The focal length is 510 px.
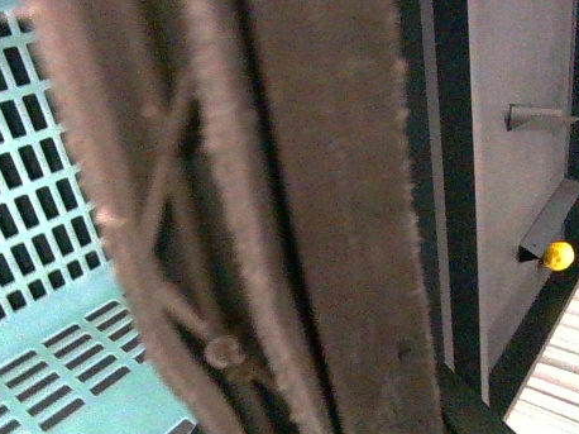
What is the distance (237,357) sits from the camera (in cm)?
7.4

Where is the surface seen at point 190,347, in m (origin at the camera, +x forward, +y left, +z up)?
(0.074, 0.015, -0.019)

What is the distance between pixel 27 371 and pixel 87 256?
0.080 metres

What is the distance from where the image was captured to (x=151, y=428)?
0.805 feet

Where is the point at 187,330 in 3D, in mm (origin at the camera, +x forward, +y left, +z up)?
(74, 15, -17)

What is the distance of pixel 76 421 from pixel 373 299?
240 millimetres

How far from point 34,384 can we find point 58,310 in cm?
5.3

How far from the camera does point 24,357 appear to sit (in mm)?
302

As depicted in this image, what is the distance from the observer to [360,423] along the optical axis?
0.233ft

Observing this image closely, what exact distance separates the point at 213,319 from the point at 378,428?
2.9 cm

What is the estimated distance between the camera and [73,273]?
0.329 meters

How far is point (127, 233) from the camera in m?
0.071

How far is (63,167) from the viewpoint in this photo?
0.315 meters

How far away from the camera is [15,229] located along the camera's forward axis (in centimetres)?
29.9

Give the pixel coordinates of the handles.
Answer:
(539,117)

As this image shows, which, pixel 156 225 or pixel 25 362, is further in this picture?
pixel 25 362
